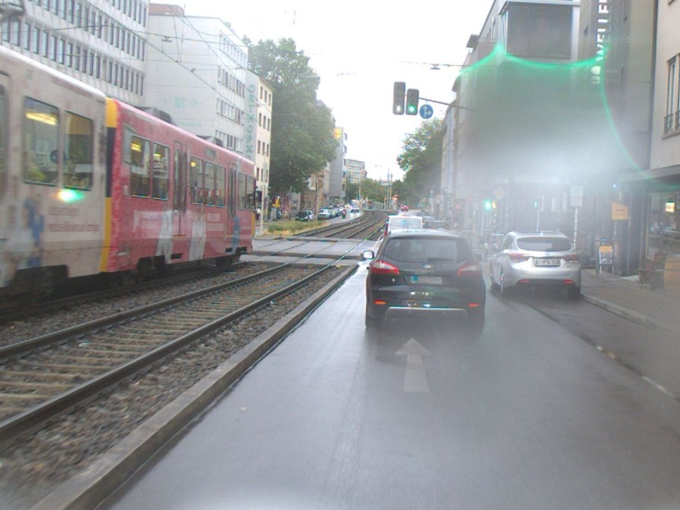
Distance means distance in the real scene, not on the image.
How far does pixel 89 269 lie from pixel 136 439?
36.1ft

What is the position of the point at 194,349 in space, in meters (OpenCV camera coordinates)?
(-1.79, 1.12, 13.27)

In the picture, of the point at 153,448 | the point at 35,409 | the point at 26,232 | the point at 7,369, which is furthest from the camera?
the point at 26,232

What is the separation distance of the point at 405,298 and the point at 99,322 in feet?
15.9

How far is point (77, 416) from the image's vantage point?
8.45 m

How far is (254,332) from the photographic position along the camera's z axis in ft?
47.6

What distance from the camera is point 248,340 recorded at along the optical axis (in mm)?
13255

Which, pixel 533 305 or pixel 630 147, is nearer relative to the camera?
pixel 533 305

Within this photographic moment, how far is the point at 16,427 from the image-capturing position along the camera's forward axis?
291 inches

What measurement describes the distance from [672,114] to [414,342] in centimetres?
1605

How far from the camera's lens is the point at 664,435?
7.91 metres

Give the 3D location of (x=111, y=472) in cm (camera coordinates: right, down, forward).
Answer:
(-130, 119, 619)

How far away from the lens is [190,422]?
8.11 metres

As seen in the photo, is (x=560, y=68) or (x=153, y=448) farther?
(x=560, y=68)

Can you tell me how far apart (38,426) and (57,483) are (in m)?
1.83

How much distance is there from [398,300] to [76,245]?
534 cm

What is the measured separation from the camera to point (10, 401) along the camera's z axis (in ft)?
30.7

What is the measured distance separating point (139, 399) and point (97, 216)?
9.29m

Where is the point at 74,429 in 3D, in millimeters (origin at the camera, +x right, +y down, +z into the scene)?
(-1932, 1215, 7891)

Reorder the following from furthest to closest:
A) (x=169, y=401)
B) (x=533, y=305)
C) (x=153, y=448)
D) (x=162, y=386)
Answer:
(x=533, y=305)
(x=162, y=386)
(x=169, y=401)
(x=153, y=448)

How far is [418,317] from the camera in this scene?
1469 cm

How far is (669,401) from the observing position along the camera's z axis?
9.71m

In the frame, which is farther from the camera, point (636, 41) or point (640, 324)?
point (636, 41)
